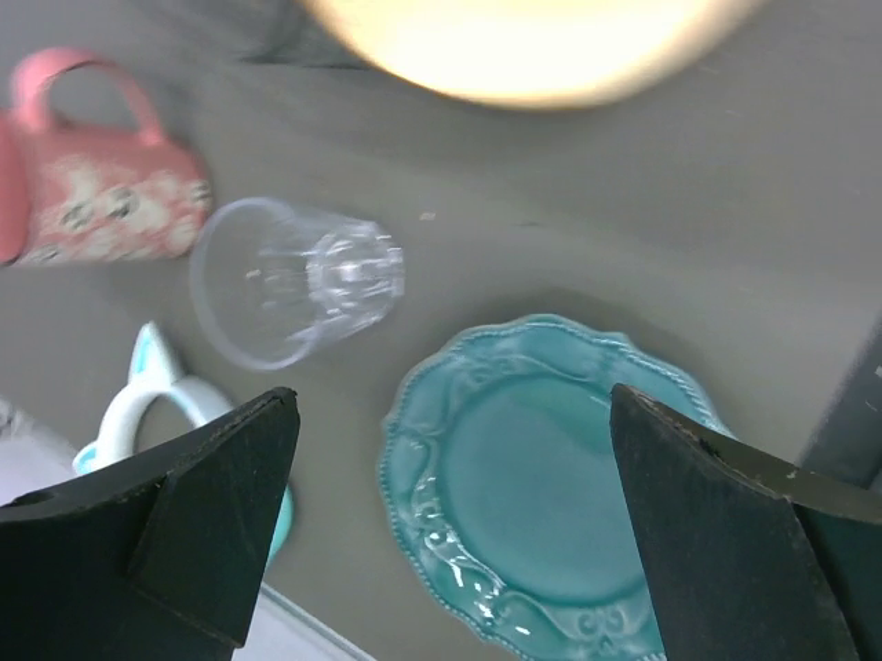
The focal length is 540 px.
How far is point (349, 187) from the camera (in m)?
0.333
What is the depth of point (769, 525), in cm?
7.4
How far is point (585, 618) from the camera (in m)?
0.302
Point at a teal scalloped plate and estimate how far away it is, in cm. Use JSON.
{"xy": [500, 485], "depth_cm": 31.6}
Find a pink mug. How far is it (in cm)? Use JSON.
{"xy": [90, 193], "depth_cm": 30.2}
